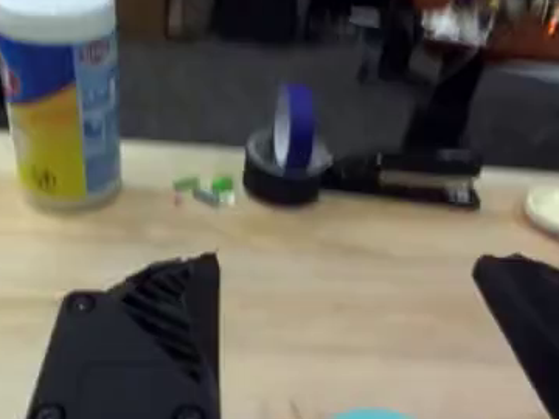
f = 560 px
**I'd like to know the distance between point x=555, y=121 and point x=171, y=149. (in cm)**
Approximately 259 cm

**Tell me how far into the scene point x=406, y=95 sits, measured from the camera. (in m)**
Approximately 2.97 m

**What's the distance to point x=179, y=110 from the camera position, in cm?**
Approximately 256 cm

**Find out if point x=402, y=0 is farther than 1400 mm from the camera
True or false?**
True

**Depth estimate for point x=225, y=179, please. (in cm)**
Approximately 66 cm

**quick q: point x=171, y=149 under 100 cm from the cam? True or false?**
True

